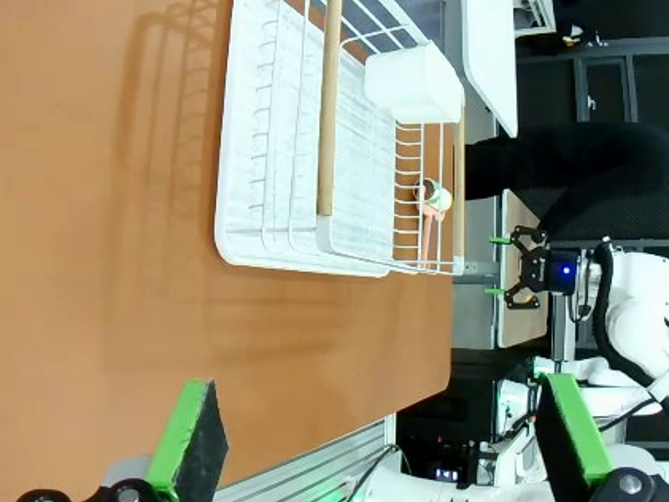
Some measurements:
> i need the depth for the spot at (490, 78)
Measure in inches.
Measured from the camera, the spot at (490, 78) is 59.4 in away.
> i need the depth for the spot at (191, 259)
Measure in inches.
Measured from the camera, the spot at (191, 259) is 21.6 in away.
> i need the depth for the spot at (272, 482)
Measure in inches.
Measured from the camera, the spot at (272, 482) is 30.8 in away.
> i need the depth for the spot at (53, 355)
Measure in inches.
Measured from the camera, the spot at (53, 355) is 15.9 in away.
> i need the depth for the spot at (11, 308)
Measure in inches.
Measured from the camera, the spot at (11, 308) is 14.6 in away.
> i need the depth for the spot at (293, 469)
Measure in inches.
Measured from the camera, the spot at (293, 469) is 32.8 in away.
